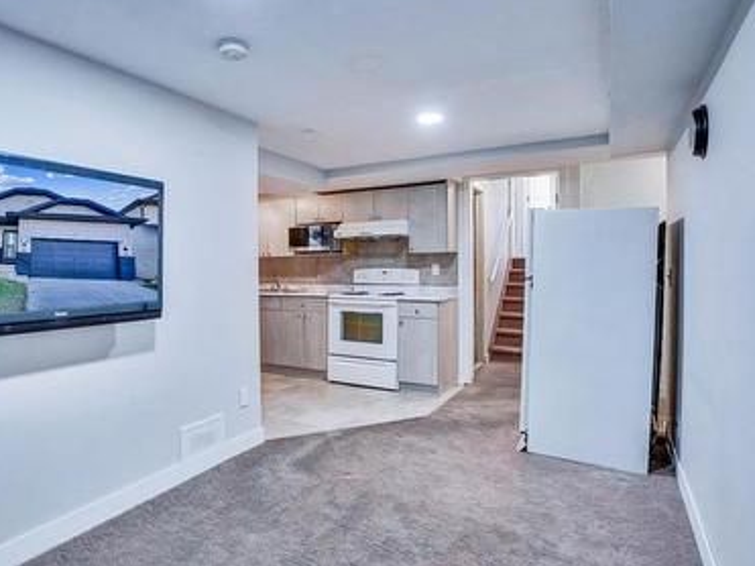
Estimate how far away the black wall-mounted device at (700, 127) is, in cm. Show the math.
Edges: (700, 104), (700, 158)
Physical size ≈ 22.9 cm
Size in pixels = 158 - 104 = 54 px
Focal length ≈ 510 px
Depth = focal length × physical size / size in pixels = 510 × 22.9 / 54 = 216.3 cm
